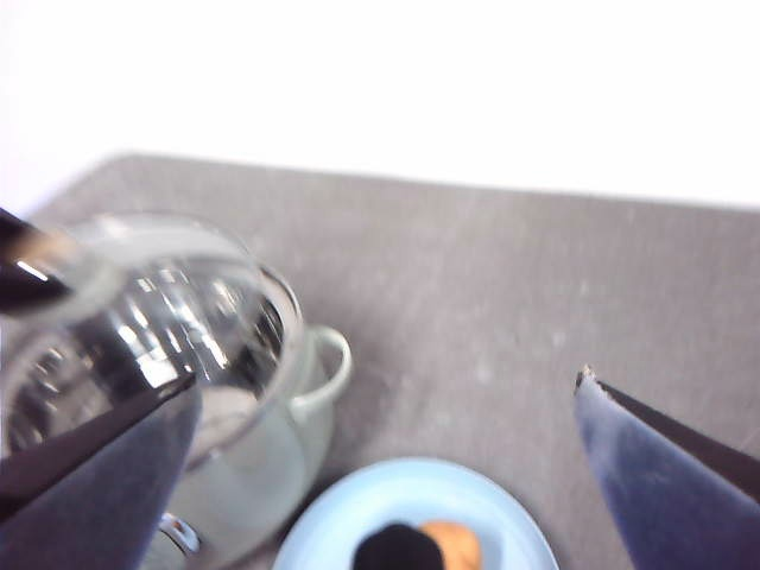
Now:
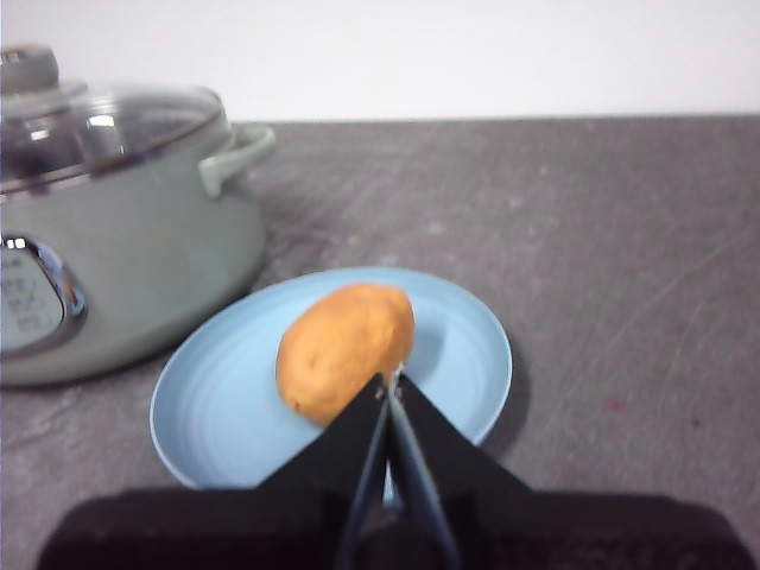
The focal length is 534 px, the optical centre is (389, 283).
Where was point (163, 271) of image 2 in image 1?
[260, 504]
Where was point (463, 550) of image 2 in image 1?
on the gripper
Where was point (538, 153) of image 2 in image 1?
[578, 259]
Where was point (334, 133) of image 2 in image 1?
[371, 195]
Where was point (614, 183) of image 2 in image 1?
[654, 320]
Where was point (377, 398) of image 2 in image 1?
on the gripper
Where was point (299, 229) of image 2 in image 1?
[354, 359]
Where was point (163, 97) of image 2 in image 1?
[234, 280]
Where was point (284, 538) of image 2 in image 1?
on the gripper
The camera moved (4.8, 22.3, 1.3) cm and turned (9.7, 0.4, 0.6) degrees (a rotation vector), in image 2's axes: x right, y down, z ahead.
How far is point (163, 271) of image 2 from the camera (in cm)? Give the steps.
Same point in image 1: (260, 504)
Lens distortion: small
Without the rotation = (260, 504) rotated by (-9.7, -0.4, -0.6) degrees = (247, 621)
Parallax in y = 621 - 271 = 350 px
Pixels from centre = 621 - 283 = 338 px
Depth = (focal length * move down - pixels from centre * move ahead) / parallax = (534 * 22.3 - 338 * 1.3) / 350 = (11908.2 - 439.4) / 350 = 11468.8 / 350 = 32.8 cm
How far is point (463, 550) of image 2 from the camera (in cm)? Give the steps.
Same point in image 1: it moves with the camera, so can't triangulate
Estimated depth ≈ 6.5 cm
